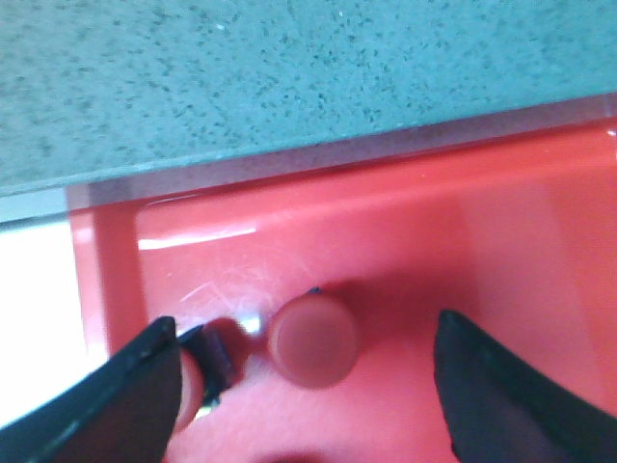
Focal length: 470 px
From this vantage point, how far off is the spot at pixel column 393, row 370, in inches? 10.1 in
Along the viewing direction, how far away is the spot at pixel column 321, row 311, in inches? 7.5 in
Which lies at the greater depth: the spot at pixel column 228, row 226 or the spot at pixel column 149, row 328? the spot at pixel column 228, row 226
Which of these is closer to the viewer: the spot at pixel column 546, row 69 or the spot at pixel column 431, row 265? the spot at pixel column 546, row 69
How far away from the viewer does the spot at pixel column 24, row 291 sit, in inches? 10.5 in
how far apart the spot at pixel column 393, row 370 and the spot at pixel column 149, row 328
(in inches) 7.2 in
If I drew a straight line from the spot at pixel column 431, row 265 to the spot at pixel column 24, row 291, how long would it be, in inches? 9.0 in
